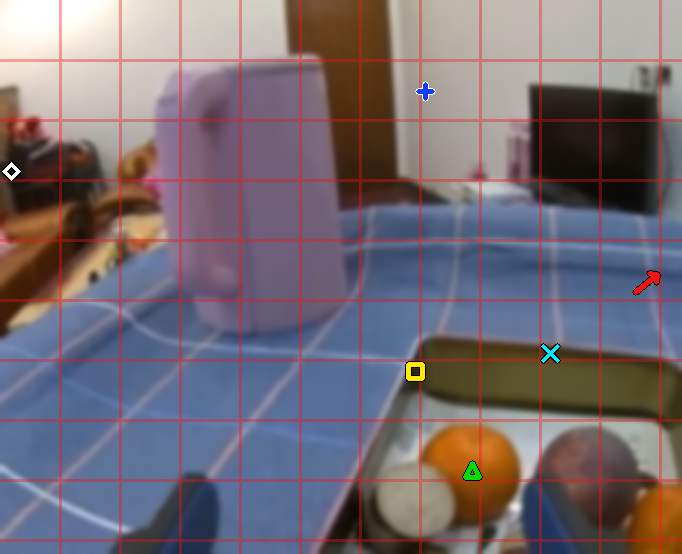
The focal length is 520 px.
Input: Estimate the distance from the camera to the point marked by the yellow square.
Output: About 27.2 cm.
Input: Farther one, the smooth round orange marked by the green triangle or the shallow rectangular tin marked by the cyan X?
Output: The shallow rectangular tin.
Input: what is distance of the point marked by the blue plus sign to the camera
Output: About 379.6 cm.
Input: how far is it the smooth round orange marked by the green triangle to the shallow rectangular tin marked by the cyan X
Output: About 9.7 cm.
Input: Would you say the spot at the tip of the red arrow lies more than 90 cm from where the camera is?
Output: No.
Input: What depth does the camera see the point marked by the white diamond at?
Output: About 332.2 cm.
